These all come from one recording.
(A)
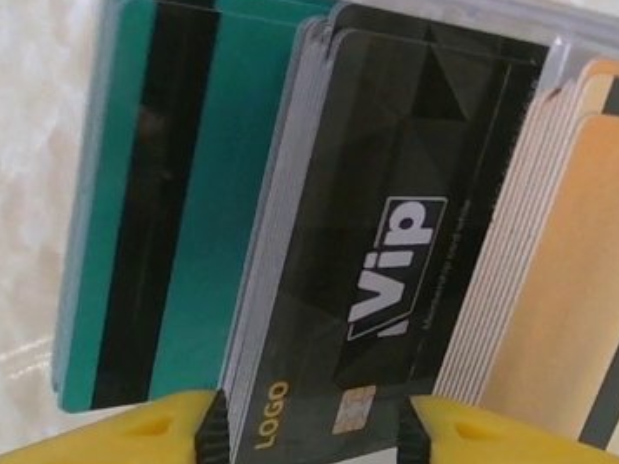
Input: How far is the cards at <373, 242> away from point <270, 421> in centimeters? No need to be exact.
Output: 4 centimeters
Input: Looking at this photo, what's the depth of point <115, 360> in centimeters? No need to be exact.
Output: 14 centimeters
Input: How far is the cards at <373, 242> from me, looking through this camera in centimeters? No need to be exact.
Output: 12 centimeters
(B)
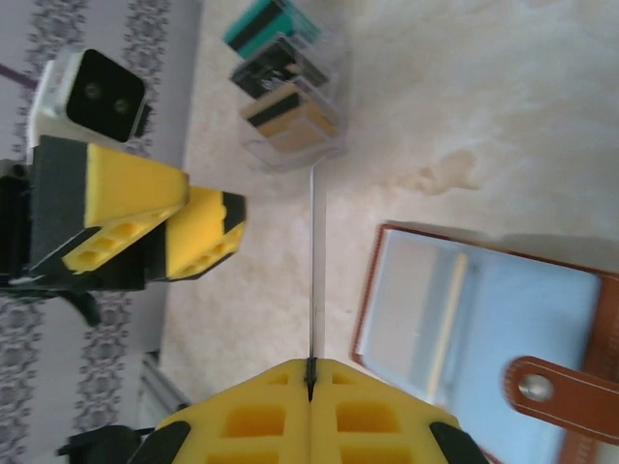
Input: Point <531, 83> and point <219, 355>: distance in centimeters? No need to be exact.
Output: 42 centimeters
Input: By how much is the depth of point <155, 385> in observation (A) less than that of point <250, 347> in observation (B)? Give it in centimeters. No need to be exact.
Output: 26 centimeters
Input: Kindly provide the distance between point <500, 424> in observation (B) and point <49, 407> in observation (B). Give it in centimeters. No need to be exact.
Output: 70 centimeters
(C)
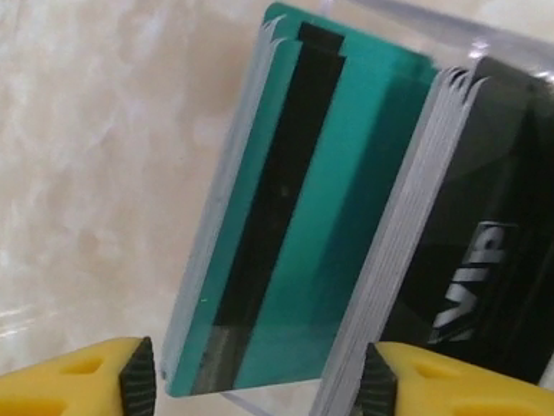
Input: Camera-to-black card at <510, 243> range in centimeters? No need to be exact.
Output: 13 centimeters
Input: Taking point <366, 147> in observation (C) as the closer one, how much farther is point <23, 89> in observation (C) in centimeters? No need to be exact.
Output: 15 centimeters
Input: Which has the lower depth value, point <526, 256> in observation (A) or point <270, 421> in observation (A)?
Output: point <526, 256> in observation (A)
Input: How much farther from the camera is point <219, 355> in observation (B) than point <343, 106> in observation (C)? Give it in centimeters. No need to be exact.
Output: 34 centimeters
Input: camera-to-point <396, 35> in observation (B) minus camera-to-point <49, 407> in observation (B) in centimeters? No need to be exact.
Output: -33 centimeters
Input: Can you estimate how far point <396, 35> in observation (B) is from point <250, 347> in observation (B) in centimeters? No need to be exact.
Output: 33 centimeters
